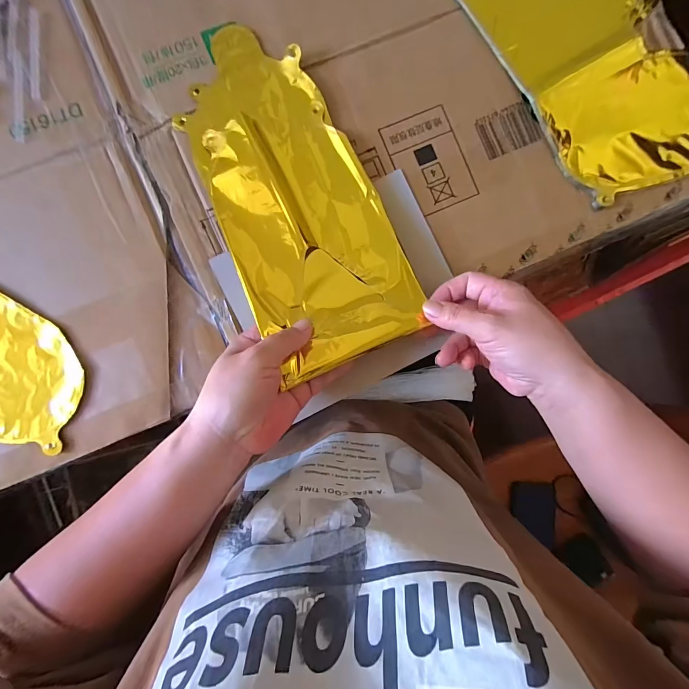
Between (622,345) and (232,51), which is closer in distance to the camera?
(232,51)

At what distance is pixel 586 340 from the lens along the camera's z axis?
1452 millimetres

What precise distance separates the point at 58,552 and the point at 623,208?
0.537m

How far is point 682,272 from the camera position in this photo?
5.144 ft

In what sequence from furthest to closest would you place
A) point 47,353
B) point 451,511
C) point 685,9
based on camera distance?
point 685,9 → point 47,353 → point 451,511

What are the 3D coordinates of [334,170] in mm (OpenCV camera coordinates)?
(-9, -153, 315)

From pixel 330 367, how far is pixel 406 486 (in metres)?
0.118

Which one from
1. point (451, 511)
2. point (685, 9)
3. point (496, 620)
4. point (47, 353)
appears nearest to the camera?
point (496, 620)

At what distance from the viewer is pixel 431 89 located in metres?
0.333

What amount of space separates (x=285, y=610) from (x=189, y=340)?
0.738ft

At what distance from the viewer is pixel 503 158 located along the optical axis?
33.7 centimetres

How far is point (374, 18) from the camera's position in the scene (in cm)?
33.8

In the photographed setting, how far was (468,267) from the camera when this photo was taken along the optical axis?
0.332 meters

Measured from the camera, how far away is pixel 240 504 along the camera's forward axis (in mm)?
304

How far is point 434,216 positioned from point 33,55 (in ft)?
1.282

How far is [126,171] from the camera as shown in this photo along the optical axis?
1.049 feet

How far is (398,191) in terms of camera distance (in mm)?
327

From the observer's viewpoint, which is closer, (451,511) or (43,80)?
(451,511)

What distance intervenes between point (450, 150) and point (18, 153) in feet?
1.266

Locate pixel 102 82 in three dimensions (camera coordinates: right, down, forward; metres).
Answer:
(-0.219, -0.237, 0.325)

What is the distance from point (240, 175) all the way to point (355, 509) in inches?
11.09

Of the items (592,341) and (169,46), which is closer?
(169,46)

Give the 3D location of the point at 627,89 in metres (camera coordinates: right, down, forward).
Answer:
(0.265, -0.240, 0.335)
